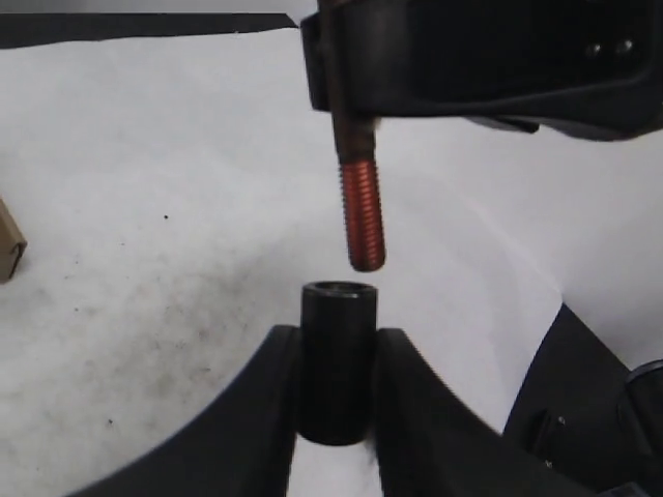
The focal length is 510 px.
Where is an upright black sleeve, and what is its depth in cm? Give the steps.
Location: (338, 358)
Endpoints: (335, 445), (339, 282)
Apparent span = √((339 − 335)² + (445 − 282)²) = 163 px
Physical span ≈ 3.5 cm
Depth = focal length × physical span ÷ apparent span = 510 × 3.5 ÷ 163 = 11.0 cm
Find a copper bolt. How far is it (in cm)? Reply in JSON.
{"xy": [361, 218], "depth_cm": 11.7}
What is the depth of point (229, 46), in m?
0.692
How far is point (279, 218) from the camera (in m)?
0.534
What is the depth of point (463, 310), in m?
0.607
